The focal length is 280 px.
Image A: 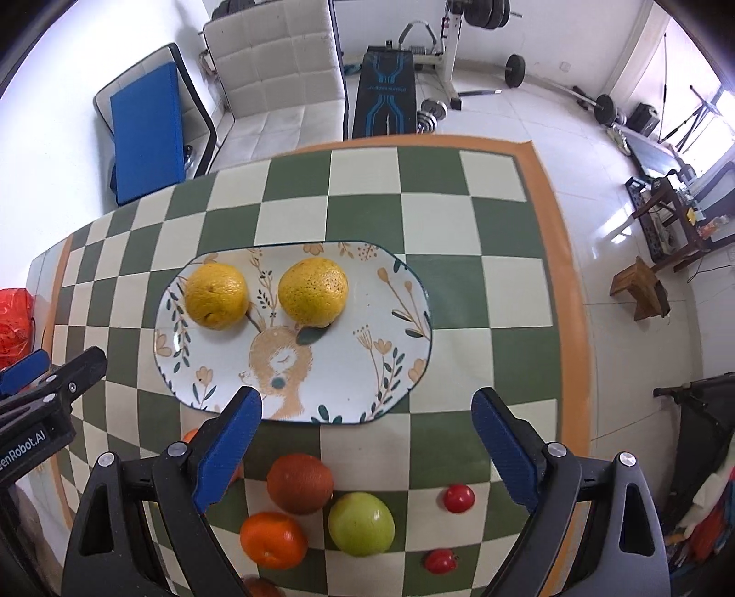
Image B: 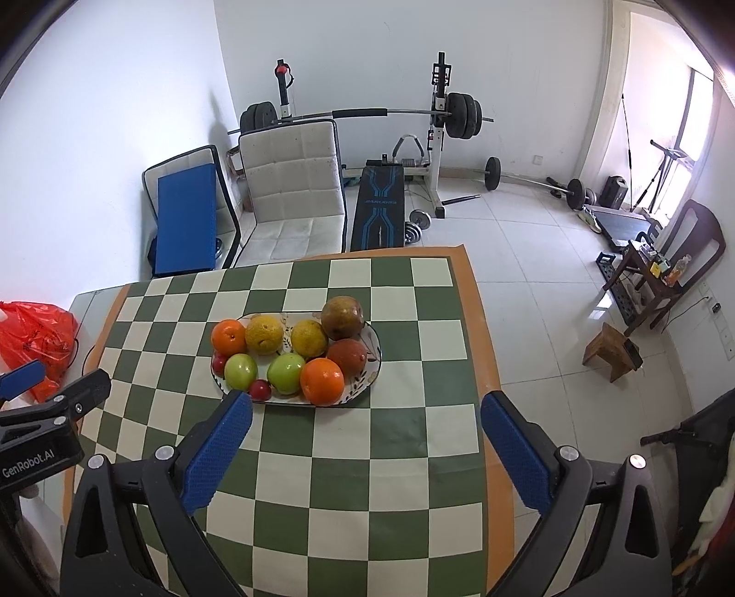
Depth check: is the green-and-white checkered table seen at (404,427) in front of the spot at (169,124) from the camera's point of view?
yes
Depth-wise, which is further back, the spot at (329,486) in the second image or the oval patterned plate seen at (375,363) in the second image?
oval patterned plate seen at (375,363) in the second image
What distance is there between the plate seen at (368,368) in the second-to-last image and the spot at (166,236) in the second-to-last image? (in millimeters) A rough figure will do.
312
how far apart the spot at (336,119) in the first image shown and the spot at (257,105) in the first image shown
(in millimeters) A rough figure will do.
303
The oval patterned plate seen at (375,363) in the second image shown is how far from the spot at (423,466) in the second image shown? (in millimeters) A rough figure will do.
165
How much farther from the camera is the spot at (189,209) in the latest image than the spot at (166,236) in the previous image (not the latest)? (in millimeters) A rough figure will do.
623
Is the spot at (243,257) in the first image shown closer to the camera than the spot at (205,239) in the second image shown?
yes
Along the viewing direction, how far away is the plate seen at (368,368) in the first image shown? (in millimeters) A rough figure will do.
242
